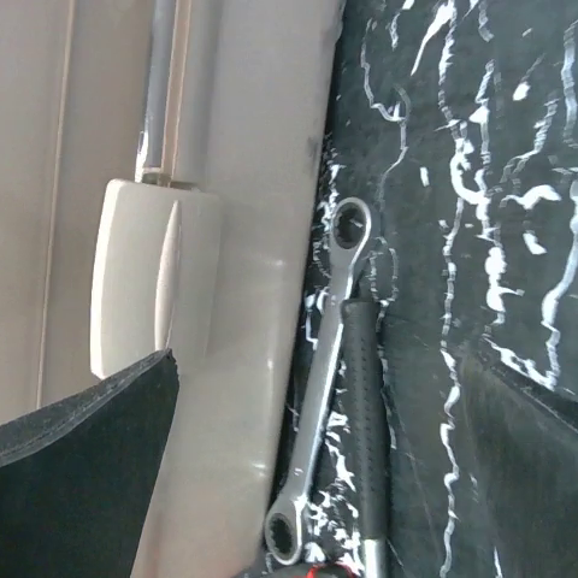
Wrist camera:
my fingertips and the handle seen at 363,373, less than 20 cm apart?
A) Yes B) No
A

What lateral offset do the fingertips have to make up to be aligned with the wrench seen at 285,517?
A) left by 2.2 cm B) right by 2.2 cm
A

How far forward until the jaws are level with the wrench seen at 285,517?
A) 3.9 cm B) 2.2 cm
B

